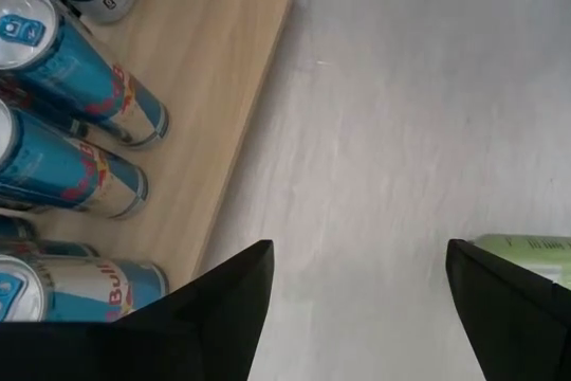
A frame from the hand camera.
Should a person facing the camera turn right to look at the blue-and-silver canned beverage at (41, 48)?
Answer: Yes
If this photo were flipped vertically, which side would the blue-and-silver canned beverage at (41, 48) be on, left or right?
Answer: Left
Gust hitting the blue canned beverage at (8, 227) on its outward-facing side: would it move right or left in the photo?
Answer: Right
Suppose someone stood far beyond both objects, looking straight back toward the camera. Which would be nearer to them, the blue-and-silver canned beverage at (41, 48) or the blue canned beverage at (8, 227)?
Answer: The blue canned beverage
